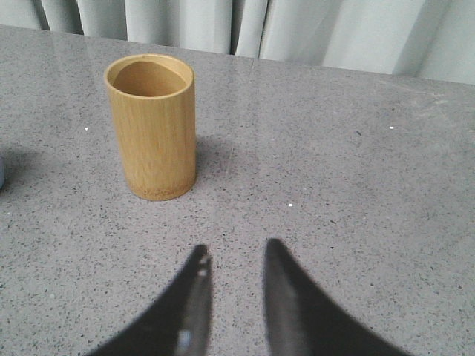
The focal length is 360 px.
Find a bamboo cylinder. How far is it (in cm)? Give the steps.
Location: (151, 87)
Endpoints: (148, 54), (152, 199)
Span in the image = √((152 - 148)² + (199 - 54)²) = 145 px
Actual span ≈ 14.5 cm
Distance = focal length · actual span / span in the image = 360 · 14.5 / 145 = 36.0 cm
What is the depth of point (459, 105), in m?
0.580
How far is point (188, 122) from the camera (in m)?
0.338
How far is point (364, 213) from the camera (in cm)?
39.7
